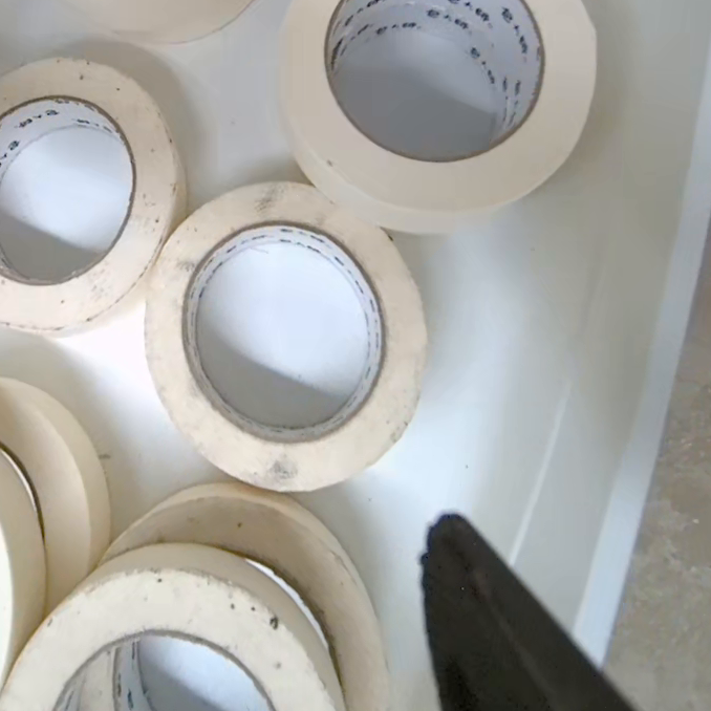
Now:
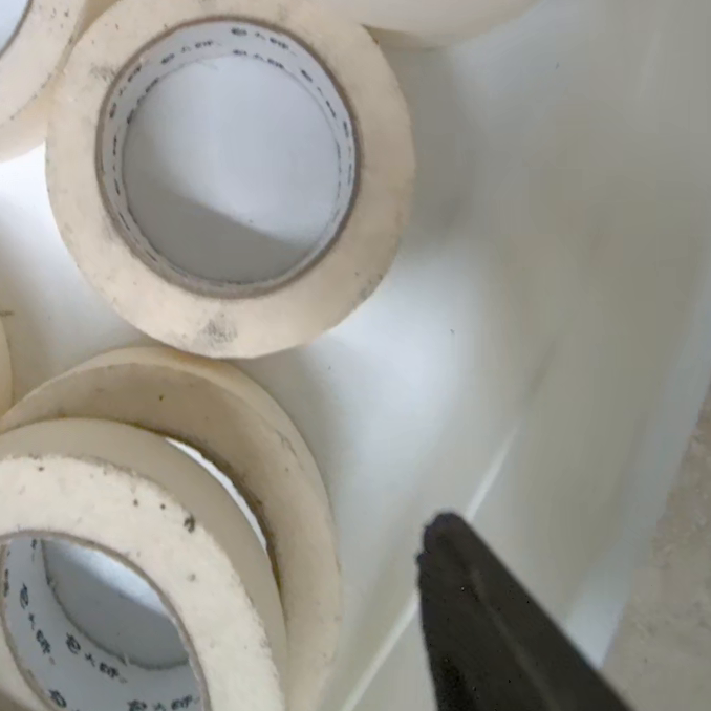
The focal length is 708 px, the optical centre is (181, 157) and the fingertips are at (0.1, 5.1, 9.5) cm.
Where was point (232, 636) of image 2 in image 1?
out of view
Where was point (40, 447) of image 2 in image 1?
[156, 563]
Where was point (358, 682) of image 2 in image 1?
out of view
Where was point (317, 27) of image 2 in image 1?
[346, 228]
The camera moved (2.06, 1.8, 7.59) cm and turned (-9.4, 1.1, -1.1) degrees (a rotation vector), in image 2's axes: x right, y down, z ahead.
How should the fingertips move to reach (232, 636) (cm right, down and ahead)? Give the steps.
In image 1: out of view, so can't triangulate
Depth by eye: about 16.4 cm
Right of the camera: about 1.2 cm
Down from the camera: about 10.4 cm
Offset = (right, down, depth) - fingertips = (1.2, 10.4, 16.4) - (0.1, 5.1, 9.5) = (1.1, 5.3, 6.9) cm
Between the fingers? no
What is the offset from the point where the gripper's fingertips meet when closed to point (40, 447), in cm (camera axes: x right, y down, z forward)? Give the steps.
In image 1: (156, 563)
Lens distortion: small
Without the rotation = (156, 563) rotated by (9.4, -1.1, 1.1) degrees = (139, 420)
Disparity in x = 139 - 40 = 99 px
Pixels from centre = 139 - 181 = -42 px
Depth = (focal length * move right - pixels from centre * move ahead) / disparity = (708 * 2.06 - (-42) * 7.59) / 99 = (1458.48 - (-318.78)) / 99 = 1777.26 / 99 = 18.0 cm
Right of the camera: about -3.6 cm
Down from the camera: about 6.9 cm
Offset = (right, down, depth) - fingertips = (-3.6, 6.9, 18.0) - (0.1, 5.1, 9.5) = (-3.7, 1.8, 8.5) cm
Between the fingers? no
